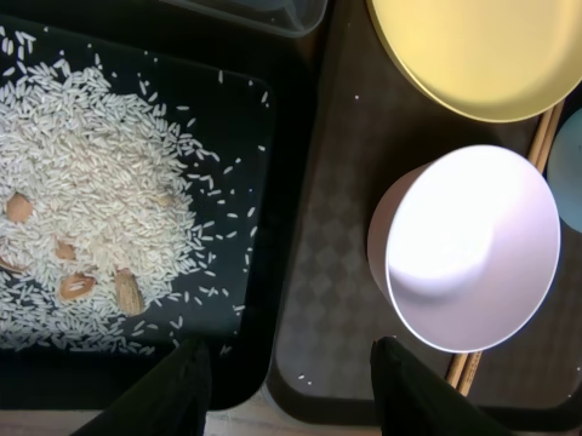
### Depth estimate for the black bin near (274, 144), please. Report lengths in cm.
23 cm

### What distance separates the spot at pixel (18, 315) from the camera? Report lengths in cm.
20 cm

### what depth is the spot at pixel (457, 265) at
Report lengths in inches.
11 in

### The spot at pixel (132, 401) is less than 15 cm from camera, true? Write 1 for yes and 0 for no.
1

